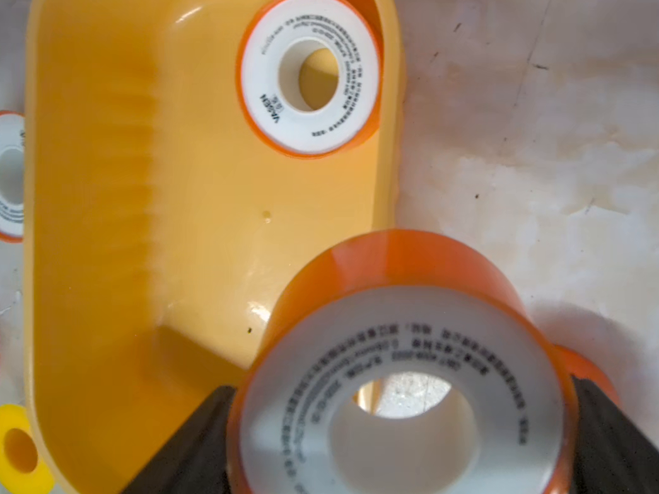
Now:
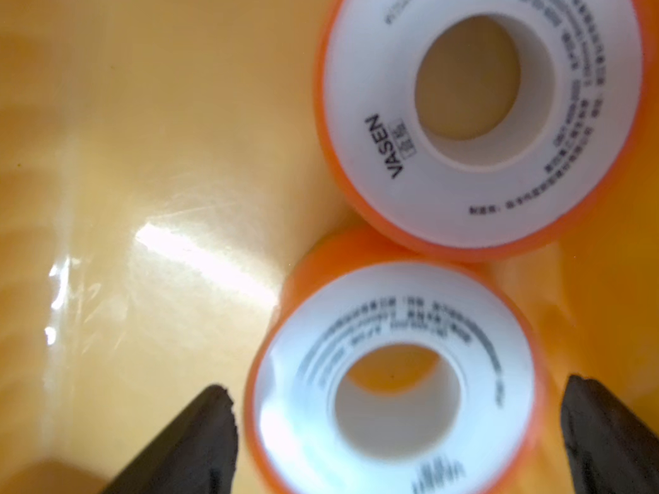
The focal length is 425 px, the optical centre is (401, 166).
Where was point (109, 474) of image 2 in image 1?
[192, 335]
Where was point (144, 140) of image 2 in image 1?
[198, 139]
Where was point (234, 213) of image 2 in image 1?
[238, 170]
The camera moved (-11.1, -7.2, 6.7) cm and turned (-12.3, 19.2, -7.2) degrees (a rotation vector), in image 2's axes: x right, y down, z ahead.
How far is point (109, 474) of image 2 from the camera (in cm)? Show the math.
Same point in image 1: (192, 335)
Lens distortion: small, but non-square pixels can throw off triangulation
Depth by eye ≈ 13.9 cm
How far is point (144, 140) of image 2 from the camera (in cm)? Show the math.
Same point in image 1: (198, 139)
Lens distortion: small
With the camera's turn undone = (198, 139) rotated by (12.3, -19.2, 7.2) degrees = (-25, -23)
Shift in x = -25 − 144 = -169 px
Pixels from centre = -25 − 401 = -426 px
Depth = (focal length × move right − pixels from centre × move ahead) ÷ shift = (425 × (-11.1) − (-426) × 6.7) ÷ (-169) = (-4717.5 − (-2854.2)) ÷ (-169) = -1863.3 ÷ (-169) = 11.0 cm
